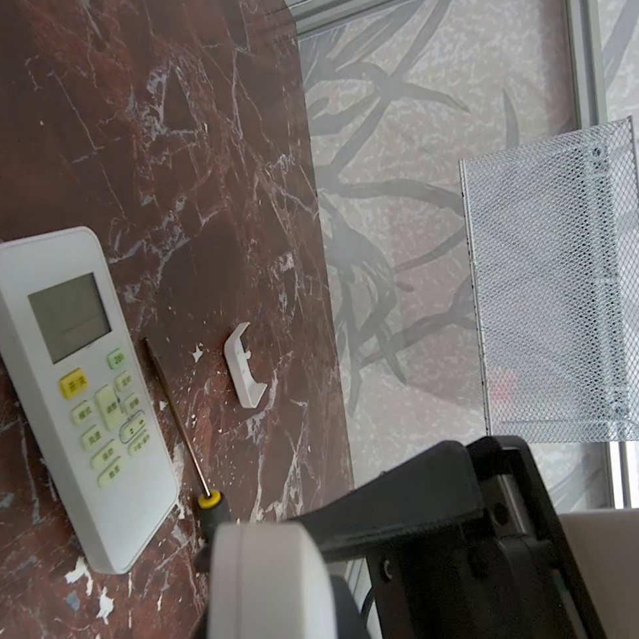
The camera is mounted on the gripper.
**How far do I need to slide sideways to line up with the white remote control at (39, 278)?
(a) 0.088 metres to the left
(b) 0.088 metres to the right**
a

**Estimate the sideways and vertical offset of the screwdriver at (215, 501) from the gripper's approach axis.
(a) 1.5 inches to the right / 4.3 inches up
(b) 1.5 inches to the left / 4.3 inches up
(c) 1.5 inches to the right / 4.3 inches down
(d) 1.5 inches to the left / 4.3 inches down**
d

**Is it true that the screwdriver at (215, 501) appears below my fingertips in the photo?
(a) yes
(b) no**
b

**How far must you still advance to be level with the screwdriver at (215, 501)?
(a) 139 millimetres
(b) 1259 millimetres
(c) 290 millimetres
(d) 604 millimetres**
a

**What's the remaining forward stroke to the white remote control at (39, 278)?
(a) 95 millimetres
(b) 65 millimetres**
a

